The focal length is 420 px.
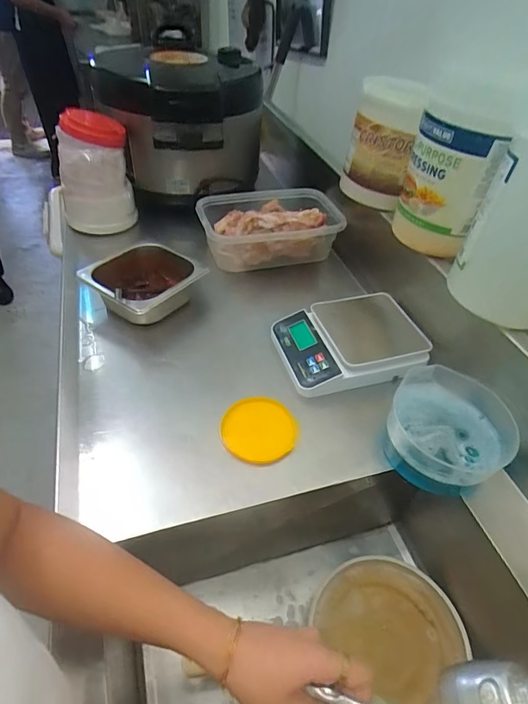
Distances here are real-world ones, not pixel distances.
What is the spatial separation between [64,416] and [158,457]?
0.15 meters

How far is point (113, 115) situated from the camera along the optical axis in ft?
2.71

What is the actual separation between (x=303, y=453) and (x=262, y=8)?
65.21 inches

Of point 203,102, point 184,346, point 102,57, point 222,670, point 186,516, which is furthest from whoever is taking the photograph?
point 102,57

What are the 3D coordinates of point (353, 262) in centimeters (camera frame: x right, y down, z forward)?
(18.9, -18.8, 89.1)

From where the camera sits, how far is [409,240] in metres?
0.66

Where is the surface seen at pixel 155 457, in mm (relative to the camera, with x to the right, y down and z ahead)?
(-143, 138, 555)

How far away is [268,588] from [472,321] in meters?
0.52

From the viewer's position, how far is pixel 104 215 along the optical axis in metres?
0.86

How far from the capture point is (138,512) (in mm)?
498

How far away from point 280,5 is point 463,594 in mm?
1781

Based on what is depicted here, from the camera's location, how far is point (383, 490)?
2.008ft

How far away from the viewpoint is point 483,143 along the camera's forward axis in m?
0.52

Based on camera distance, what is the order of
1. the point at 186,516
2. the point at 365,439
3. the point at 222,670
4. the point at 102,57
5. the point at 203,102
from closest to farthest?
the point at 222,670 < the point at 186,516 < the point at 365,439 < the point at 203,102 < the point at 102,57

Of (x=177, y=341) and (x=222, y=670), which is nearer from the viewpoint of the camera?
(x=222, y=670)

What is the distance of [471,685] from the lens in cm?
26.4

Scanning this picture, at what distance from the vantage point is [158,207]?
976 millimetres

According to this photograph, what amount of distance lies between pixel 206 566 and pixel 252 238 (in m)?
0.55

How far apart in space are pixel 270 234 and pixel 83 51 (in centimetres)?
146.6

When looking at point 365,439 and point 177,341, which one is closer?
point 365,439

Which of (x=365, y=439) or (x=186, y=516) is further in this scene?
(x=365, y=439)

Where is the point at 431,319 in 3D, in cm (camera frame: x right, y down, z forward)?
(28.1, -5.4, 71.1)

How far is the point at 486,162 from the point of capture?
53.7 centimetres
